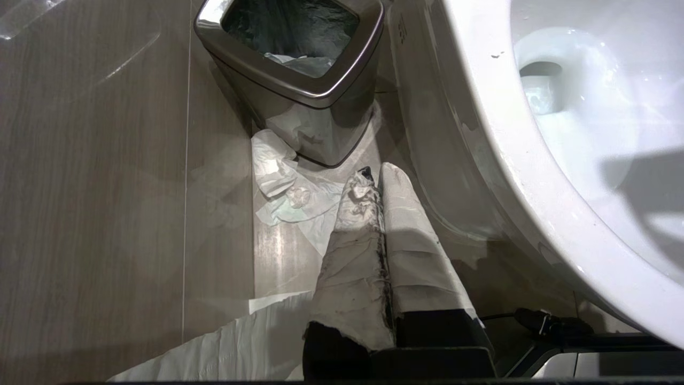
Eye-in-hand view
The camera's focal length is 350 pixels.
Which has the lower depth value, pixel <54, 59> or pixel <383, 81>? pixel <54, 59>
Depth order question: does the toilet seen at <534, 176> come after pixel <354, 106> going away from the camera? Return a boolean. false
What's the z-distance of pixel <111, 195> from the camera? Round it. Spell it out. twenty-nine centimetres
